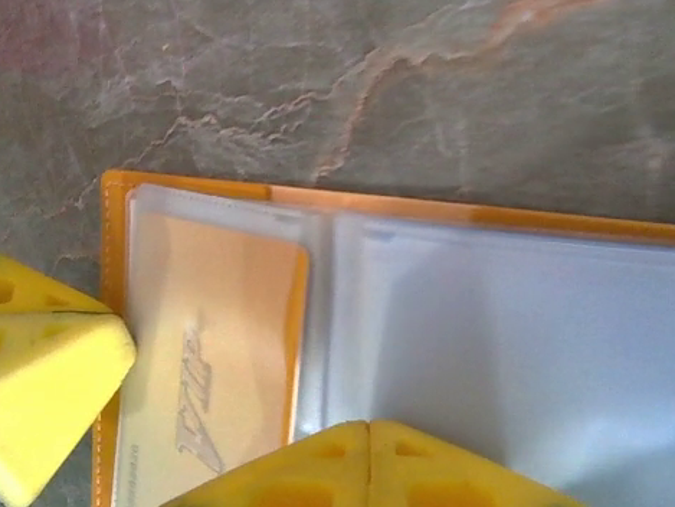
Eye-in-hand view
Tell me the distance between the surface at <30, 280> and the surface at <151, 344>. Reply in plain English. The 3D distance between the surface at <30, 280> and the surface at <151, 344> comes to 3.2 centimeters.
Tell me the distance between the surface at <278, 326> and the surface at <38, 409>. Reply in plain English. The 3D distance between the surface at <278, 326> and the surface at <38, 409> comes to 5.1 centimeters.
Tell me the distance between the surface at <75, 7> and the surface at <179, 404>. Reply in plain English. The 3D distance between the surface at <75, 7> and the surface at <179, 404> comes to 10.6 centimeters.
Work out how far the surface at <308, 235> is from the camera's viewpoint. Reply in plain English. As far as I can tell, the surface at <308, 235> is 10.7 centimeters from the camera.
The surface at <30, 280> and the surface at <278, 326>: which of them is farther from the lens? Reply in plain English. Depth comparison of the surface at <30, 280> and the surface at <278, 326>: the farther is the surface at <30, 280>.
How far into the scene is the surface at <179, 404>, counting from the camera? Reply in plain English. Looking through the camera, the surface at <179, 404> is about 13.4 centimeters away.
